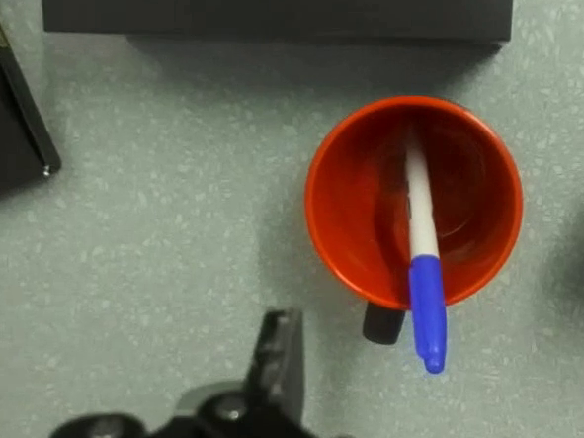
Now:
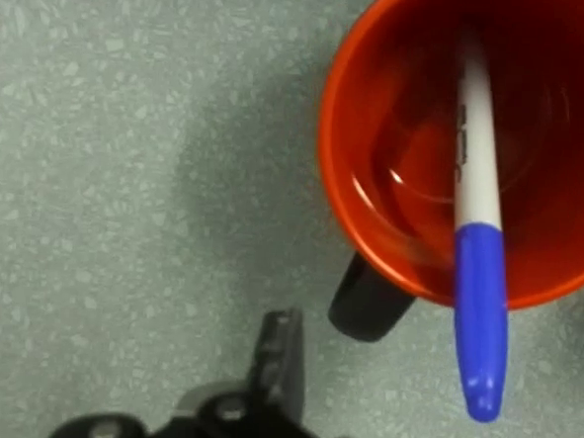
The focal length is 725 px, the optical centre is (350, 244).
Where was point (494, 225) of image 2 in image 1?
[433, 255]
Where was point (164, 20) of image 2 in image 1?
[225, 172]
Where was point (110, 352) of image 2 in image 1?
hidden
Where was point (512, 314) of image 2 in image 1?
[511, 301]
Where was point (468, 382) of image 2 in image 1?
[421, 353]
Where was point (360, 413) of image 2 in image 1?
[428, 397]
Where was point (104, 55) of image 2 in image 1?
[195, 205]
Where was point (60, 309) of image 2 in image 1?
[213, 374]
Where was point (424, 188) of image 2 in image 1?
hidden
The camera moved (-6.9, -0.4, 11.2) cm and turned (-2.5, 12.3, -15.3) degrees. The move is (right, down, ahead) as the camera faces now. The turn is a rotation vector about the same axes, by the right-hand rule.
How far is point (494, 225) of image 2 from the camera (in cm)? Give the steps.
In image 1: (433, 255)
Lens distortion: small
Without the rotation = (433, 255) rotated by (2.5, -12.3, 15.3) degrees = (277, 224)
Parallax in x = 277 - 494 = -217 px
Pixels from centre = 277 - 350 = -73 px
Depth = (focal length · move right - pixels from centre · move ahead) / parallax = (725 · (-6.9) - (-73) · 11.2) / (-217) = (-5002.5 - (-817.6)) / (-217) = -4184.9 / (-217) = 19.3 cm
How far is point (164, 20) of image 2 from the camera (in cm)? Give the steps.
In image 1: (225, 172)
Lens distortion: small
Without the rotation = (225, 172) rotated by (2.5, -12.3, 15.3) degrees = (87, 81)
Parallax in x = 87 - 164 = -77 px
Pixels from centre = 87 - 350 = -263 px
Depth = (focal length · move right - pixels from centre · move ahead) / parallax = (725 · (-6.9) - (-263) · 11.2) / (-77) = (-5002.5 - (-2945.6)) / (-77) = -2056.9 / (-77) = 26.7 cm
